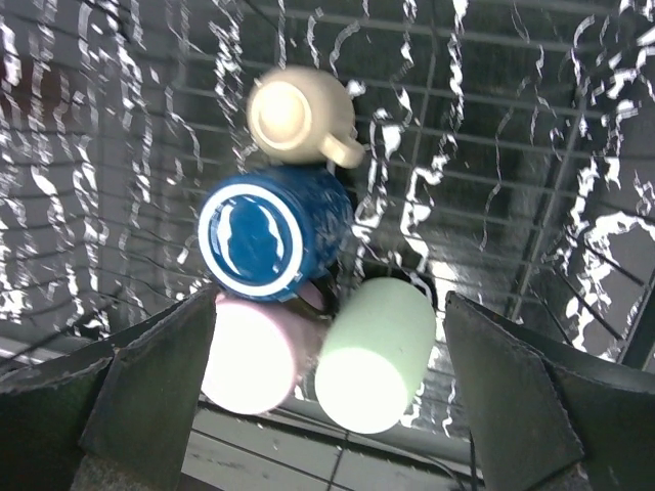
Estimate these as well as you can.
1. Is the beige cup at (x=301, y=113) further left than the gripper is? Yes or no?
Yes
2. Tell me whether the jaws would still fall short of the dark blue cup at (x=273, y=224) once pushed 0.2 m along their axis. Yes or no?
No
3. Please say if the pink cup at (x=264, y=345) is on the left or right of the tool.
Left
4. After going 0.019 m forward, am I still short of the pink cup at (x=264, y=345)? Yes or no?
Yes
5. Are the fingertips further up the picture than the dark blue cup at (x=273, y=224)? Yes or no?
No
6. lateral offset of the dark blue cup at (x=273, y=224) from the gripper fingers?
Left: 0.033 m
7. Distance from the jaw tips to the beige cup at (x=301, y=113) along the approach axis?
0.145 m
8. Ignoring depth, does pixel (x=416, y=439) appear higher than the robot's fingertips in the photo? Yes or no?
No
